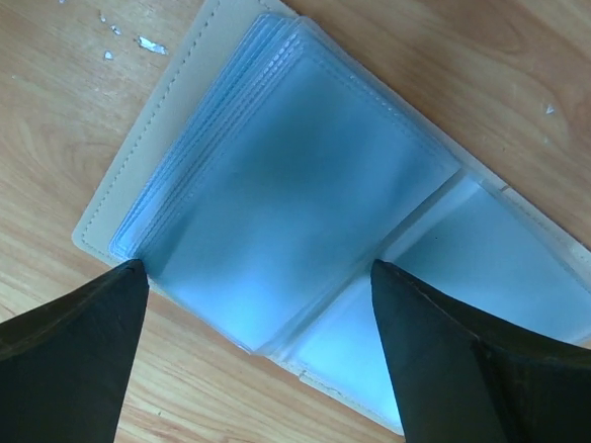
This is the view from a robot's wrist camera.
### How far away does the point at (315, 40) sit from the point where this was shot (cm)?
About 11.3cm.

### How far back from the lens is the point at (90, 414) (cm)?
About 9.9cm.

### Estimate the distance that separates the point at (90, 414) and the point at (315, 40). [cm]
About 10.8cm.

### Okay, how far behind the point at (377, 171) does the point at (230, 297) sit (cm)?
About 2.0cm.

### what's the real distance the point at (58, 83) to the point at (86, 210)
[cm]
About 4.2cm.

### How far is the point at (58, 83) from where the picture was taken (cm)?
About 12.4cm.

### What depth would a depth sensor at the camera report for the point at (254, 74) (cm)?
About 11.6cm.

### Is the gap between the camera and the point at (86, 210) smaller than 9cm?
No.

